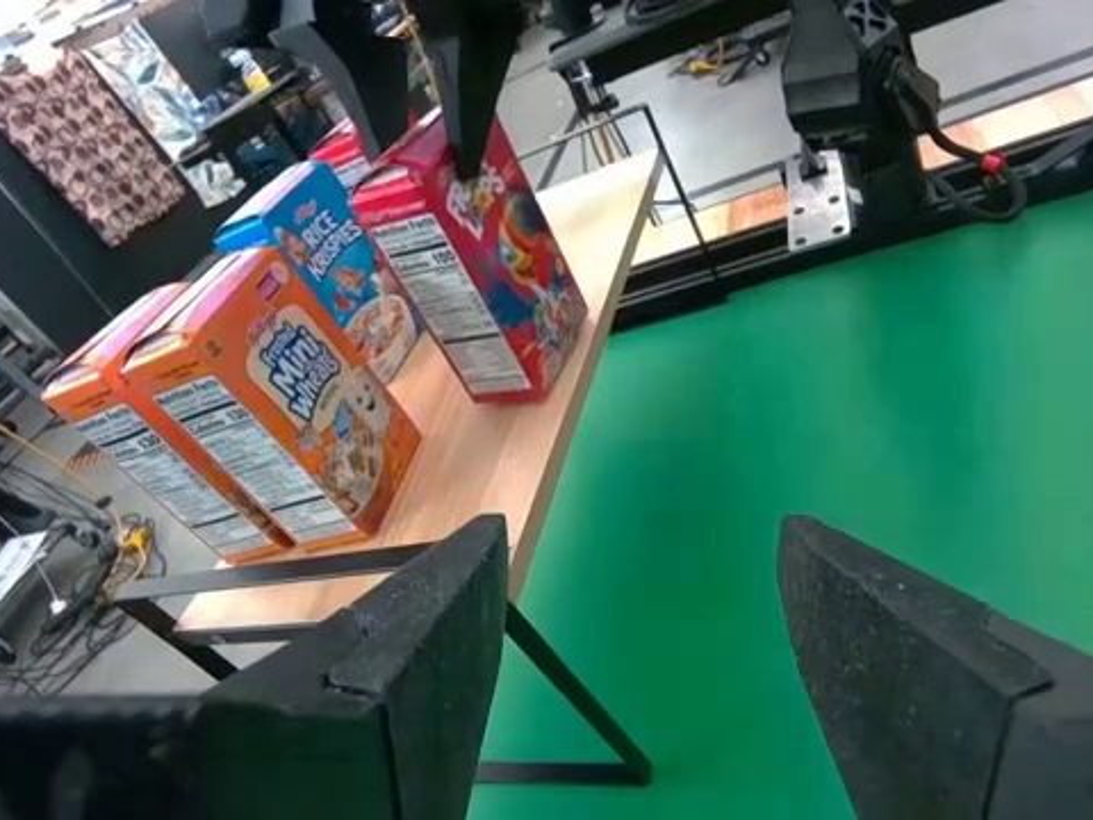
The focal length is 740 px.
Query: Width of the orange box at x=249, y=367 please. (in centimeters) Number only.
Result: 8.0
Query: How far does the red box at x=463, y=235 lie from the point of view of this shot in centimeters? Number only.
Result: 31.4
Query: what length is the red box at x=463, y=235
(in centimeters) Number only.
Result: 12.9
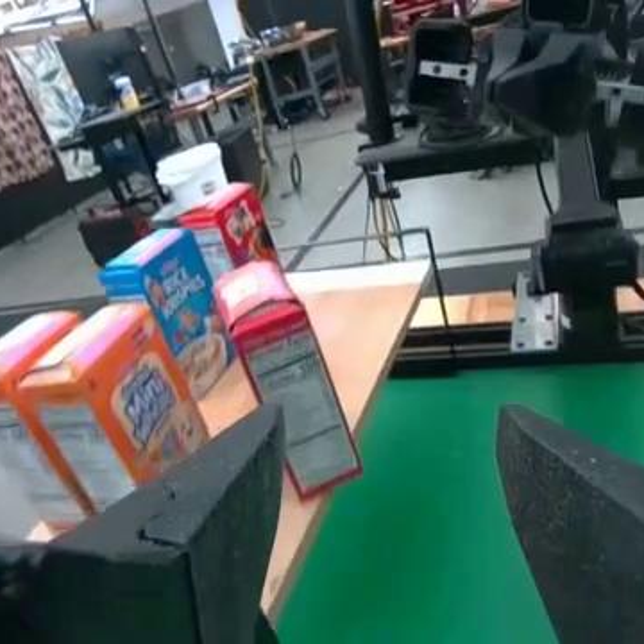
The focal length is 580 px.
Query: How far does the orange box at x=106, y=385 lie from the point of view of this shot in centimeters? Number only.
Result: 30.4
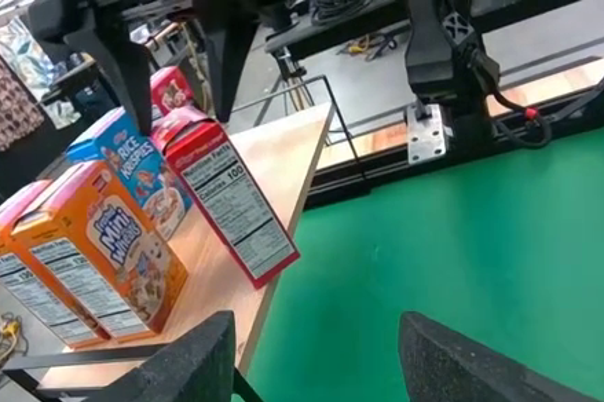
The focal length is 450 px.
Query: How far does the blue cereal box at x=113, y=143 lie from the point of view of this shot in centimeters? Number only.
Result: 41.5
